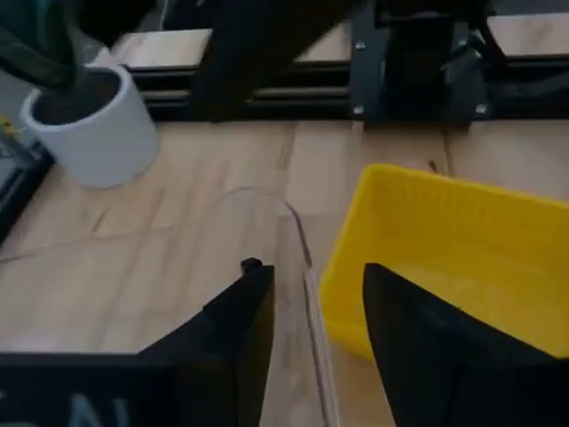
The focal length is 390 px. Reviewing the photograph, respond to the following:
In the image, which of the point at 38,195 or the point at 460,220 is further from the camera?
the point at 38,195

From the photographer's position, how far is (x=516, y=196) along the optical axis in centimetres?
21.8

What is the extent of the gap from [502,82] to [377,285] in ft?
1.18

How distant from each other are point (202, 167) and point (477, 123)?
0.858 feet

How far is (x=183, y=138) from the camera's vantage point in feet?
1.31

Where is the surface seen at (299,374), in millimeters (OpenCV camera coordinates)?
(9, 102, 242)

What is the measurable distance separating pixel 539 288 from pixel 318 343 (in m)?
0.15

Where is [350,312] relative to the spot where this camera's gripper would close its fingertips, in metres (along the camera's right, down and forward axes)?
(0.028, 0.040, 0.123)

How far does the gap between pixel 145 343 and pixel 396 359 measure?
0.23 m

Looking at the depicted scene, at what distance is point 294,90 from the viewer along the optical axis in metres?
0.41

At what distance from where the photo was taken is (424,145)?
0.35 meters

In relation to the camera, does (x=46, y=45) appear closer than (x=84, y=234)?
Yes

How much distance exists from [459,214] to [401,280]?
0.565 ft

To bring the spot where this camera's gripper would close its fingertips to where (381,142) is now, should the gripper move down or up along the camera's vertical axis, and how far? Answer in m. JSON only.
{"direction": "up", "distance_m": 0.086}

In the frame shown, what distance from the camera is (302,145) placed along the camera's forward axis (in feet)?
1.21

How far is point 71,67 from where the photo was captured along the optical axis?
329mm

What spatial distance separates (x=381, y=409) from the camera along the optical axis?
22.4cm

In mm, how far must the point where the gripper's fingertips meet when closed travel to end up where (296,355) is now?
158

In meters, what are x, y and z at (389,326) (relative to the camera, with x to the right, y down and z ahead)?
(0.024, 0.026, 0.086)

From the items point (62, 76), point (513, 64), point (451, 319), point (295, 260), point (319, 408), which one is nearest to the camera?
point (451, 319)

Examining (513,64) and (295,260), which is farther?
(513,64)

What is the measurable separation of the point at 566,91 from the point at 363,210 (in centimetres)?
24.1

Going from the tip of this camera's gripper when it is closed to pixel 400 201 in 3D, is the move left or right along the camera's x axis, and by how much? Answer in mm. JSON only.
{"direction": "right", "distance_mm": 65}

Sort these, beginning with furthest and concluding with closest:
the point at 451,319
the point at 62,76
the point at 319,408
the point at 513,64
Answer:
the point at 513,64 > the point at 62,76 > the point at 319,408 > the point at 451,319

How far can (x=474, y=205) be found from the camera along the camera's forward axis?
0.768 ft

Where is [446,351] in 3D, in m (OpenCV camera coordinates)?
(0.027, 0.023, 0.063)

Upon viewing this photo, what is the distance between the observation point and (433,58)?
30.7cm
